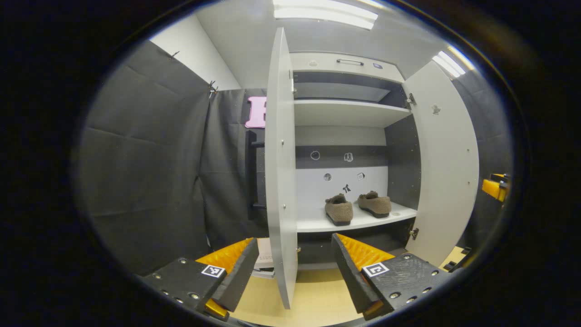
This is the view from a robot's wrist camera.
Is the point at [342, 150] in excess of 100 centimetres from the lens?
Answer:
Nope.
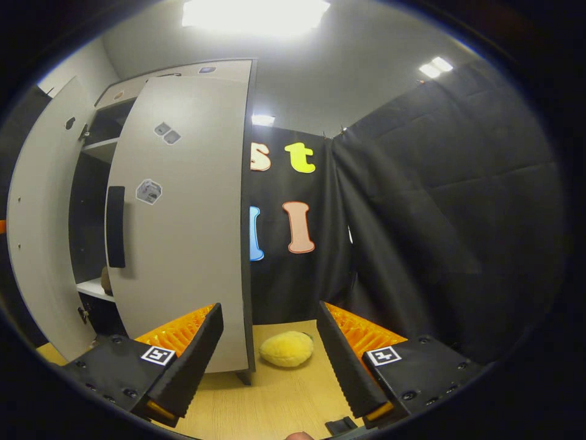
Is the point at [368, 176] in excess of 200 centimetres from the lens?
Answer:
Nope.
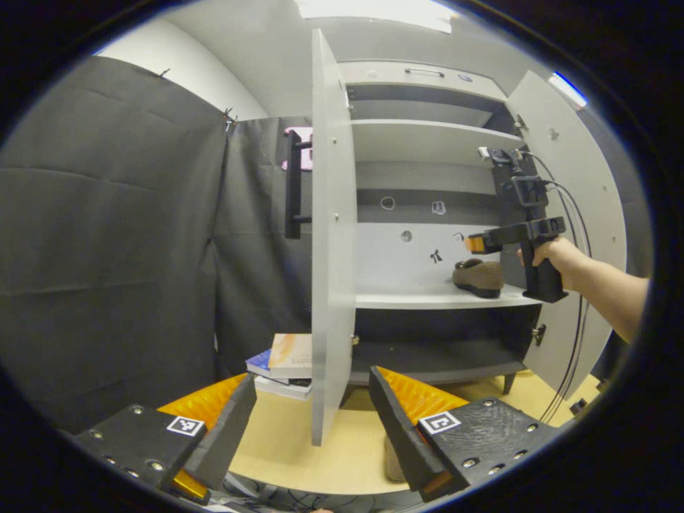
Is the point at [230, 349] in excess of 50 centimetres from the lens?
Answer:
Yep.
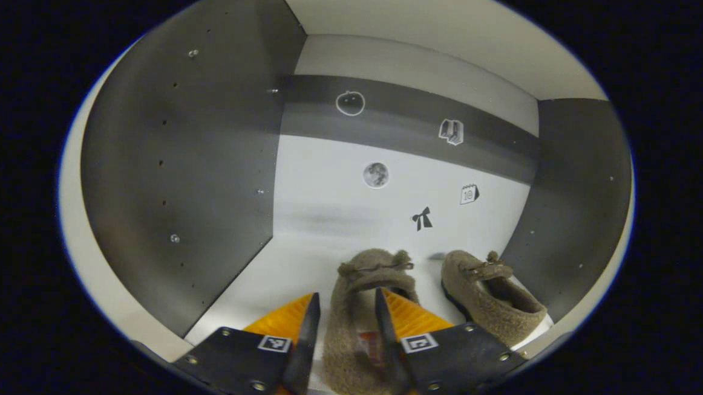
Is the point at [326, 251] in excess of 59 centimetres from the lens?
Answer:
Nope.
